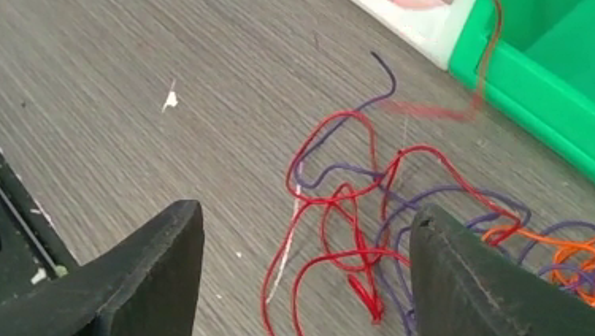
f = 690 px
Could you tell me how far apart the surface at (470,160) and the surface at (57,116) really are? 0.257 m
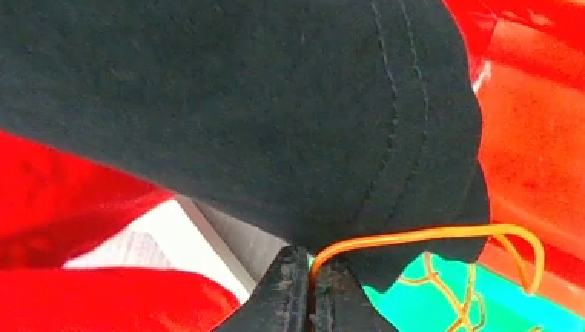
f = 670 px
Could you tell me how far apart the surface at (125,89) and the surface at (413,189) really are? 0.067 m
